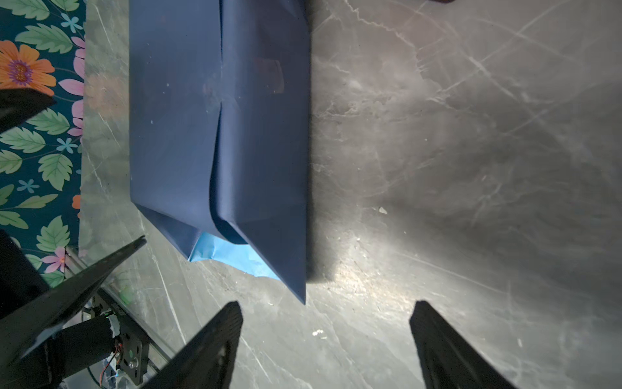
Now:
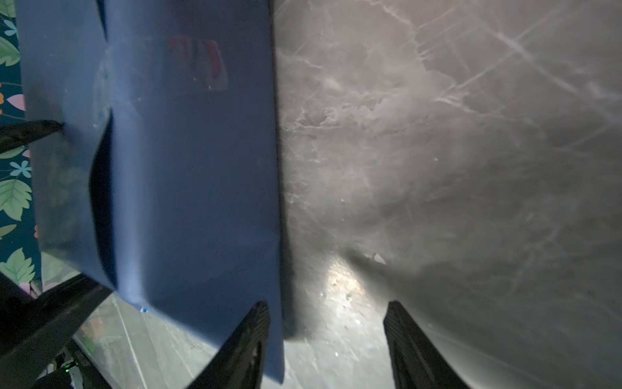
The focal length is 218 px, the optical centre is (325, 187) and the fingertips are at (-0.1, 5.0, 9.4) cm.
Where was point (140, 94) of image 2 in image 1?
[240, 94]
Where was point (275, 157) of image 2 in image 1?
[307, 136]
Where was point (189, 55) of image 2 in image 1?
[266, 70]
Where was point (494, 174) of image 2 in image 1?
[463, 150]
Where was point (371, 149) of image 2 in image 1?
[381, 132]
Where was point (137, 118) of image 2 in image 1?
[237, 109]
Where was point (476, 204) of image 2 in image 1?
[450, 169]
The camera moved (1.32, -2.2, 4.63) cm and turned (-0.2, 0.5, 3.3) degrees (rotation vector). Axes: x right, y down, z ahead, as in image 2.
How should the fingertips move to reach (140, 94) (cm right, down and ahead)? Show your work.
Match in image 1: (240, 94)
Lens distortion: small
With the camera's turn undone = (240, 94) rotated by (0.2, -0.5, -3.3) degrees = (232, 98)
Disparity in x = 232 - 140 = 92 px
Pixels from centre = 232 - 325 = -93 px
Depth = (focal length * move right - pixels from centre * move ahead) / disparity = (218 * 1.32 - (-93) * 4.63) / 92 = (287.76 - (-430.59)) / 92 = 718.35 / 92 = 7.8 cm
Right of the camera = (x - centre x) * depth / focal length = (140 - 325) * 7.8 / 218 = -6.6 cm
Down from the camera = (y - centre y) * depth / focal length = (94 - 187) * 7.8 / 218 = -3.3 cm
From the fingertips = (right, down, depth) - fingertips = (-6.6, -3.3, 7.8) - (-0.1, 5.0, 9.4) = (-6.5, -8.3, -1.6) cm
Between the fingers? no
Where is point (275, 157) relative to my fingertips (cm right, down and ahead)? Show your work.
Match in image 1: (307, 136)
Lens distortion: small
With the camera's turn undone = (307, 136) rotated by (0.2, -0.5, -3.3) degrees = (302, 136)
Disparity in x = 302 - 275 = 27 px
Pixels from centre = 302 - 325 = -23 px
Depth = (focal length * move right - pixels from centre * move ahead) / disparity = (218 * 1.32 - (-23) * 4.63) / 27 = (287.76 - (-106.49)) / 27 = 394.25 / 27 = 14.6 cm
Right of the camera = (x - centre x) * depth / focal length = (275 - 325) * 14.6 / 218 = -3.3 cm
Down from the camera = (y - centre y) * depth / focal length = (157 - 187) * 14.6 / 218 = -2.0 cm
From the fingertips = (right, down, depth) - fingertips = (-3.3, -2.0, 14.6) - (-0.1, 5.0, 9.4) = (-3.2, -7.0, 5.2) cm
Between the fingers? no
